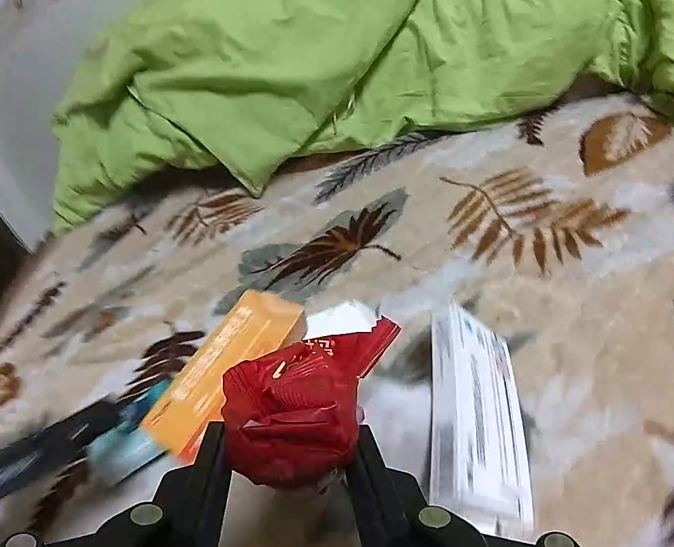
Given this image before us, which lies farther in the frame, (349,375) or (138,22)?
(138,22)

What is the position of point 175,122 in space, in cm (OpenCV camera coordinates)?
(-19.0, -18.8, 46.8)

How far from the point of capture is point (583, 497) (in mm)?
152

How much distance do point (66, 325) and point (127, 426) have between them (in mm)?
259

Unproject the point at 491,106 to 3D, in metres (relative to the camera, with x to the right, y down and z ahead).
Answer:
(0.183, -0.196, 0.447)

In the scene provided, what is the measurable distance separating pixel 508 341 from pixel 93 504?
29.1 centimetres

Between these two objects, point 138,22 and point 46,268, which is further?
point 46,268

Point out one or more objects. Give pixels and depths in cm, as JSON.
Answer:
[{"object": "white leaflet", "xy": [479, 419], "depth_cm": 17.0}, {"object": "red wrapper", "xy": [293, 419], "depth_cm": 11.3}]

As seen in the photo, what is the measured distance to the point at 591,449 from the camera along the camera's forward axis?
168 millimetres

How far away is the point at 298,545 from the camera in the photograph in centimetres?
18.0

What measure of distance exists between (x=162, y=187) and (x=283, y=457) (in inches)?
22.66

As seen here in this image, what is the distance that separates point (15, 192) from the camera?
36.16 inches

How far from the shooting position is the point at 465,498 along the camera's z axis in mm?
137

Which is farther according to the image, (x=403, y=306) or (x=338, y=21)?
(x=338, y=21)

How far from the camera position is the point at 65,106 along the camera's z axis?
649 mm

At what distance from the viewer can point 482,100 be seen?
1.473 feet

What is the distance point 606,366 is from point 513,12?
1.382ft

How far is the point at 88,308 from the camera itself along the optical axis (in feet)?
1.414
